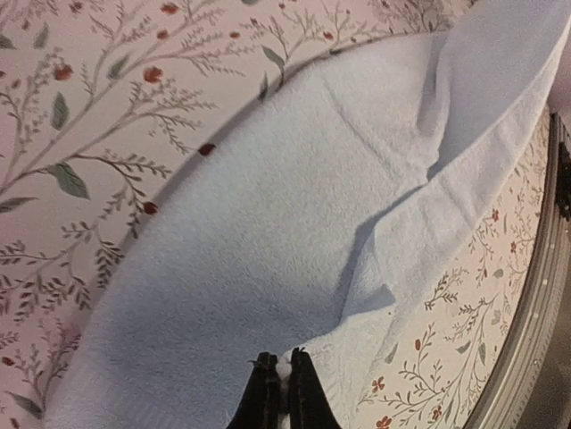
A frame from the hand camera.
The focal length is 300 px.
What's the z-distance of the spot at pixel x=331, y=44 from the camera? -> Approximately 0.266 meters.
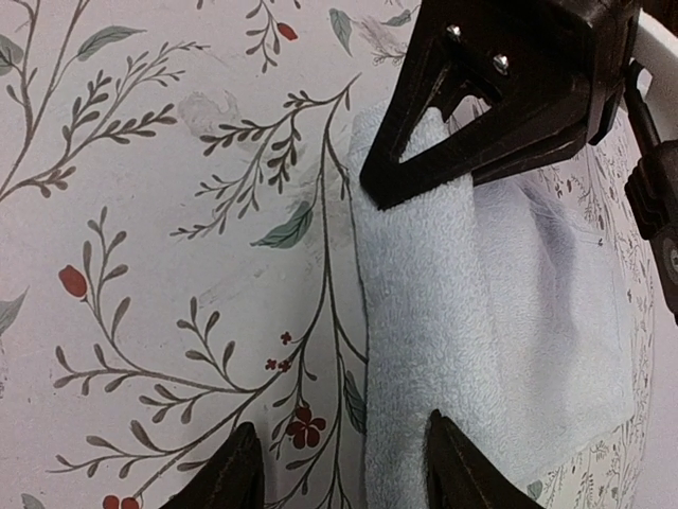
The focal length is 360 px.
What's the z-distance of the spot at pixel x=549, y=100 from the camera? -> Approximately 0.082 meters.
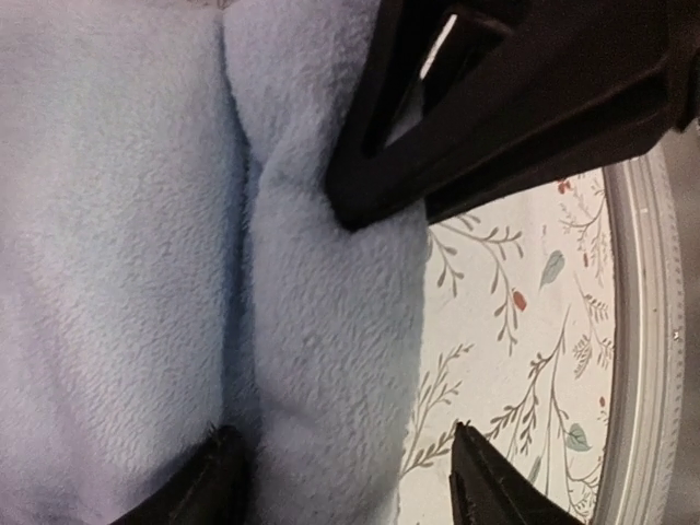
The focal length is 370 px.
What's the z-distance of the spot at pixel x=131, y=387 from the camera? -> Approximately 0.075 meters.
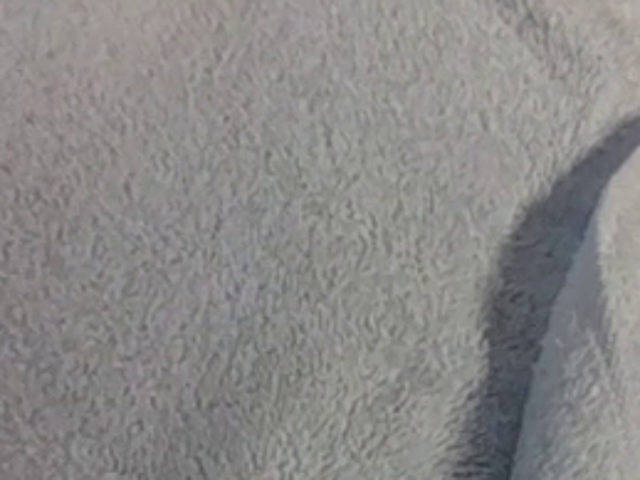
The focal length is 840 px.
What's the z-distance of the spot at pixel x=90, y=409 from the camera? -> Approximately 0.134 meters.
